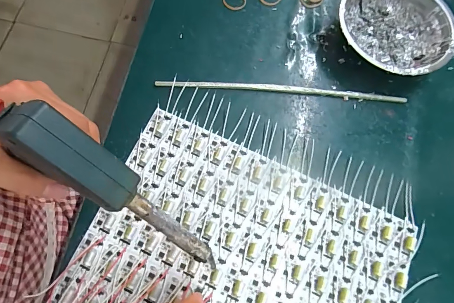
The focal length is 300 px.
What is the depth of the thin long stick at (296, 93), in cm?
34.0
